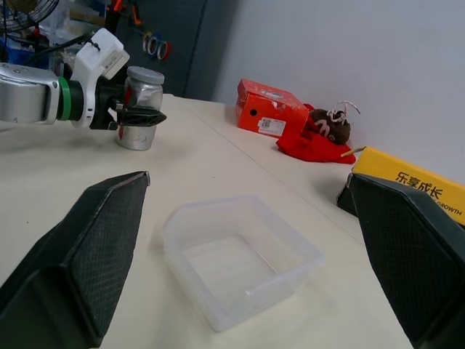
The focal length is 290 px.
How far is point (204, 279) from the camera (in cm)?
24.5
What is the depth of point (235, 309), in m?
0.204
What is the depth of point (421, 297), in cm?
6.4
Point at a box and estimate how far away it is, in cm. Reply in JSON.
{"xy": [269, 110], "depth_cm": 68.6}
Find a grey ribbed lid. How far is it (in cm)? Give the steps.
Position in the image: (142, 74)
Opposite edges: (127, 69), (164, 81)
Size in pixels = √((164 − 127)² + (81 − 69)²) = 39 px
Actual size ≈ 5.0 cm
Depth = focal length × actual size ÷ size in pixels = 290 × 5.0 ÷ 39 = 37.2 cm
